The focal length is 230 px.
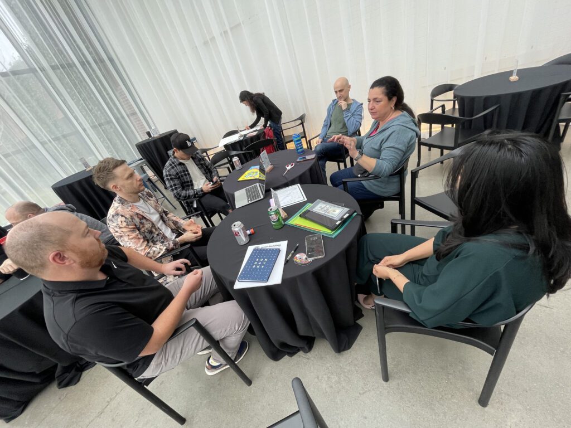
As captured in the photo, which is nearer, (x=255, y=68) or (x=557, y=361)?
(x=557, y=361)

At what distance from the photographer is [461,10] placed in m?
2.67

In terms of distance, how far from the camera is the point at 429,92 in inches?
128

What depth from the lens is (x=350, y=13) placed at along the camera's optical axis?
3102 millimetres

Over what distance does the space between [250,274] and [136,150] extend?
17.9 feet

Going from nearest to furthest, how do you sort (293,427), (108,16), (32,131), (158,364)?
(293,427) < (158,364) < (32,131) < (108,16)

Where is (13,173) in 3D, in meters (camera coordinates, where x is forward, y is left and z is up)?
(3.43, 4.08, 0.61)

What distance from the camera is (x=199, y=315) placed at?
123 centimetres

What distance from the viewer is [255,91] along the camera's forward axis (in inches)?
171

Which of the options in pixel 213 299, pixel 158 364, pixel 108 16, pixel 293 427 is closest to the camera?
pixel 293 427

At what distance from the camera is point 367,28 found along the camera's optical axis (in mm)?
3102

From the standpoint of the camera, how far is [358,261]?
1323 millimetres

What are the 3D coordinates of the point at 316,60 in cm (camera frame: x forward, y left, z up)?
(360, -49, 242)

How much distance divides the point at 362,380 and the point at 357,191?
1.28 meters

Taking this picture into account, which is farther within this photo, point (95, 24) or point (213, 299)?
point (95, 24)

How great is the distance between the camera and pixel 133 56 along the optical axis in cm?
471

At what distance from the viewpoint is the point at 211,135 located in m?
5.36

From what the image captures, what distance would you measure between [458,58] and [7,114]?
20.7ft

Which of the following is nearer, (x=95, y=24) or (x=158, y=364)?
(x=158, y=364)

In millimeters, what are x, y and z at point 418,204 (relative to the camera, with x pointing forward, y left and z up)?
(1623, -943, 69)

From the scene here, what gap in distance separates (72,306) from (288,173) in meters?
1.58

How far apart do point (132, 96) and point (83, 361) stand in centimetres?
541

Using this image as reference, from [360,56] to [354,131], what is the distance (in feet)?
4.60
